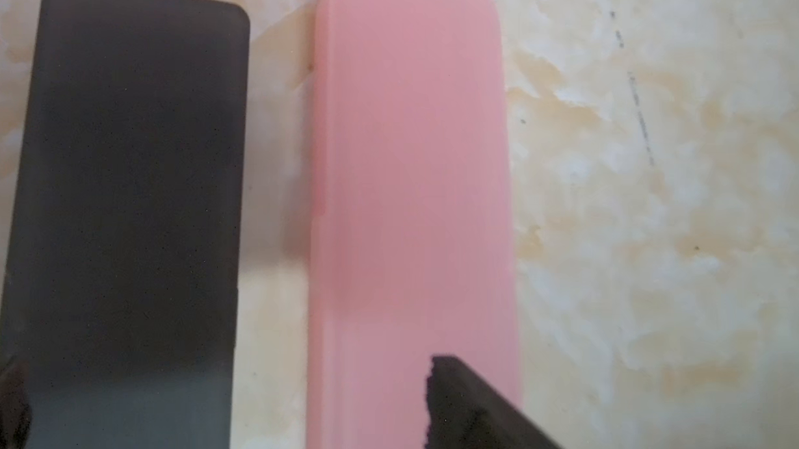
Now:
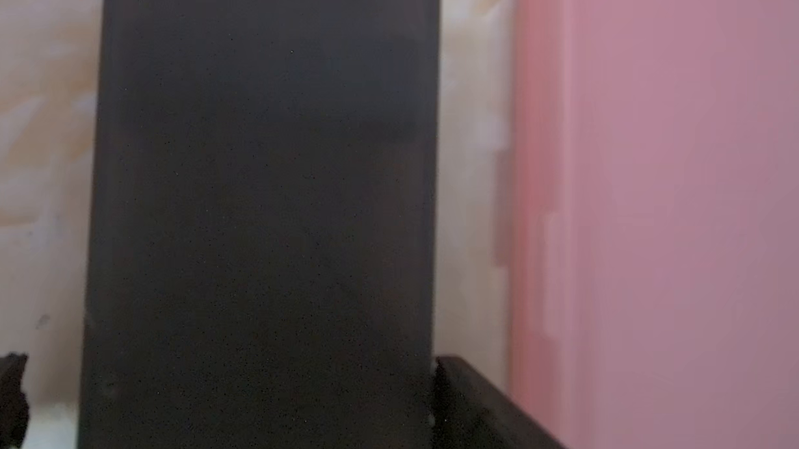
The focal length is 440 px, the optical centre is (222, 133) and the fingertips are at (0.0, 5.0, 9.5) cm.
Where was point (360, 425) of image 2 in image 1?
[191, 348]
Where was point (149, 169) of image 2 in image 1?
[56, 180]
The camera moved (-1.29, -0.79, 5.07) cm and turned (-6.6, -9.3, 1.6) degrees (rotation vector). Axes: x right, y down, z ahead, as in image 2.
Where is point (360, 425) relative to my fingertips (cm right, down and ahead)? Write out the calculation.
Match in image 1: (191, 348)
Lens distortion: small
Corrected for the turn = (191, 348) rotated by (6.6, 9.3, -1.6) degrees = (268, 288)
Disparity in y = 288 - 425 = -137 px
Pixels from centre = 288 - 133 = 155 px
Depth = (focal length * move down - pixels from centre * move ahead) / disparity = (440 * (-0.79) - 155 * 5.07) / (-137) = (-347.6 - 785.85) / (-137) = -1133.45 / (-137) = 8.3 cm
Right of the camera ≈ 2.6 cm
Down from the camera ≈ 5.1 cm
From the fingertips = (right, down, depth) - fingertips = (2.6, 5.1, 8.3) - (0.0, 5.0, 9.5) = (2.6, 0.1, -1.2) cm
If I closed now, would that point be between the fingertips? maybe
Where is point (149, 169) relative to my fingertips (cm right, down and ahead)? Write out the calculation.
Match in image 1: (56, 180)
Lens distortion: small
Corrected for the turn = (56, 180) rotated by (6.6, 9.3, -1.6) degrees = (135, 131)
Disparity in y = 131 - 169 = -38 px
Pixels from centre = 131 - 133 = -2 px
Depth = (focal length * move down - pixels from centre * move ahead) / disparity = (440 * (-0.79) - (-2) * 5.07) / (-38) = (-347.6 - (-10.14)) / (-38) = -337.46 / (-38) = 8.9 cm
Right of the camera = (x - centre x) * depth / focal length = (149 - 222) * 8.9 / 440 = -1.5 cm
Down from the camera = (y - centre y) * depth / focal length = (169 - 133) * 8.9 / 440 = 0.7 cm
From the fingertips = (right, down, depth) - fingertips = (-1.5, 0.7, 8.9) - (0.0, 5.0, 9.5) = (-1.5, -4.3, -0.6) cm
If I closed now, would that point be between the fingertips? no
